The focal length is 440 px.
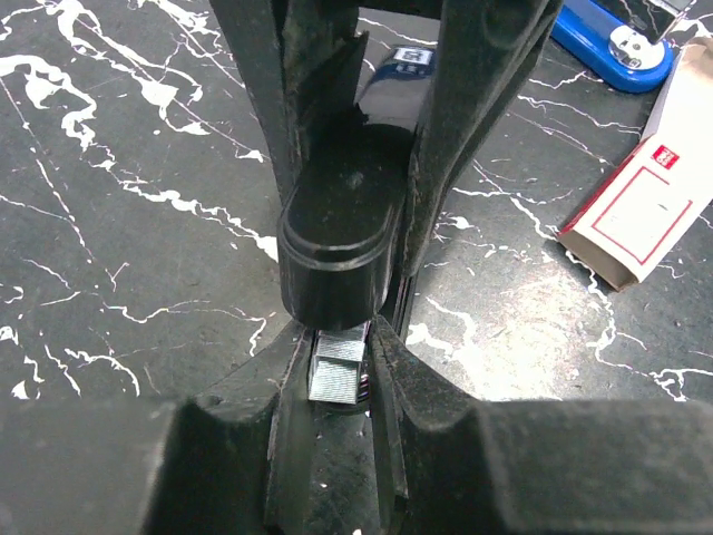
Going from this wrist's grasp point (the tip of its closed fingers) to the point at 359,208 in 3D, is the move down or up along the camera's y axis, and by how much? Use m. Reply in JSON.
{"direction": "up", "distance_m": 0.033}

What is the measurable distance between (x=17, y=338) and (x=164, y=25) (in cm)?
17.5

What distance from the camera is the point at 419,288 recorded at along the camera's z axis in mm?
196

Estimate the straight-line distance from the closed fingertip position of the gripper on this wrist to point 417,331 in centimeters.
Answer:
5.3

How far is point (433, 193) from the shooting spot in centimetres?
11.0

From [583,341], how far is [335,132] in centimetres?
14.4

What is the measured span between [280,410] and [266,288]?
5.03 inches

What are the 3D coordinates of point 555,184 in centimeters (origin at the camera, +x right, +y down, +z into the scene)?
(10.1, -4.2, 21.1)

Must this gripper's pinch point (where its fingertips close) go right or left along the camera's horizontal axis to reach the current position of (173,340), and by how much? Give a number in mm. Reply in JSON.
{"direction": "left", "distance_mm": 74}

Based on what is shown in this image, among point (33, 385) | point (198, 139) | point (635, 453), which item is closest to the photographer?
point (635, 453)

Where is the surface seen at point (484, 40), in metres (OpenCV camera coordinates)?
(0.025, -0.042, 0.080)

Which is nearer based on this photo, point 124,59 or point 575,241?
point 575,241

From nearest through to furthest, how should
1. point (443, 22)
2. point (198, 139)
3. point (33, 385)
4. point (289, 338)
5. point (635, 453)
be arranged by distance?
1. point (635, 453)
2. point (443, 22)
3. point (289, 338)
4. point (33, 385)
5. point (198, 139)

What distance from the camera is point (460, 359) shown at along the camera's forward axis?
18.8 centimetres

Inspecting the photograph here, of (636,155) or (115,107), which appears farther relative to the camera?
(115,107)

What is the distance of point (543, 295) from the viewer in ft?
0.643

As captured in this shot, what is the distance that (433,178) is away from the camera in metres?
0.106

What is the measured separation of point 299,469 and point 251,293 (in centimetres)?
11.3

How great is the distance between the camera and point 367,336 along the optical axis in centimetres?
12.6

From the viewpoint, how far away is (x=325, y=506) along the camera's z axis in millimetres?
172

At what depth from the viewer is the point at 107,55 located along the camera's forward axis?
229mm

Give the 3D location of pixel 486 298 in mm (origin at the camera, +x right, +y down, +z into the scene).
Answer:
(62, 12, 195)

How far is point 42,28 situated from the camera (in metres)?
0.234

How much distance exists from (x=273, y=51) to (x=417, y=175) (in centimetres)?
4.3

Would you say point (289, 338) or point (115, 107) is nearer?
point (289, 338)

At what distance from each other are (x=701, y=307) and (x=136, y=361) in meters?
0.252

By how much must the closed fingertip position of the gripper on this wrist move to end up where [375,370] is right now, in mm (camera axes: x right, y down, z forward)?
(8, 4, -49)
